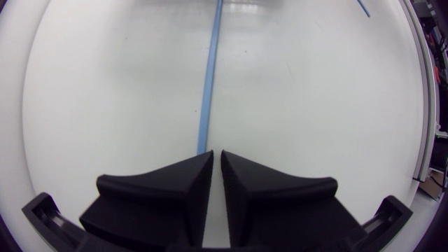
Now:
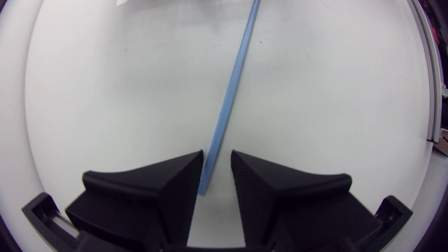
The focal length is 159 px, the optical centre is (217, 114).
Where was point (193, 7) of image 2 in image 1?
[195, 10]
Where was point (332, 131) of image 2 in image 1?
[309, 150]
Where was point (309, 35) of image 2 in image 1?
[300, 52]
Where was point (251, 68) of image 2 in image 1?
[236, 74]
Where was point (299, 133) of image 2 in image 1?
[273, 145]
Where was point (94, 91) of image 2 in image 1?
[92, 70]
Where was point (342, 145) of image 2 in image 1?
[318, 166]
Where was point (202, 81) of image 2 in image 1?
[188, 78]
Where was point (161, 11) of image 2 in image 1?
[166, 8]
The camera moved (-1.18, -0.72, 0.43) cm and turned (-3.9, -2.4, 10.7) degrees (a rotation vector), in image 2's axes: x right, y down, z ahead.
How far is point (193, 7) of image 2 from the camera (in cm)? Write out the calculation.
Match in image 1: (195, 10)
Lens distortion: too large to triangulate
Depth ≈ 10.4 cm
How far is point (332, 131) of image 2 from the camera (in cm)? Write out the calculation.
Match in image 1: (309, 150)
Lens distortion: too large to triangulate
Depth ≈ 10.6 cm
